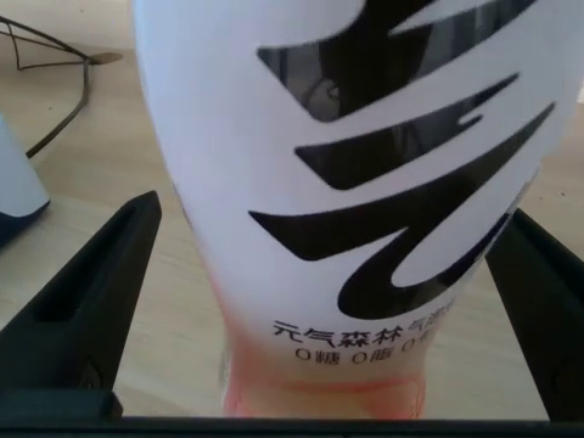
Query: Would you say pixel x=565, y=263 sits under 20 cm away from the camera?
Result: yes
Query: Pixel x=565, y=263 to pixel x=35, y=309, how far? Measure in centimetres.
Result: 10.9 cm
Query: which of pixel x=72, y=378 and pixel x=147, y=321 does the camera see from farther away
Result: pixel x=147, y=321
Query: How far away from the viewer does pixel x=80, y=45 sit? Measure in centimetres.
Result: 53.6 cm
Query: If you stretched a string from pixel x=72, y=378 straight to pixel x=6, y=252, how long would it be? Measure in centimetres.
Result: 21.4 cm
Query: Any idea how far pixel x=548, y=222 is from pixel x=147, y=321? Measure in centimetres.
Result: 24.3 cm
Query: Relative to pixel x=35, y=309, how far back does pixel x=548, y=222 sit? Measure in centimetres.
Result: 17.6 cm
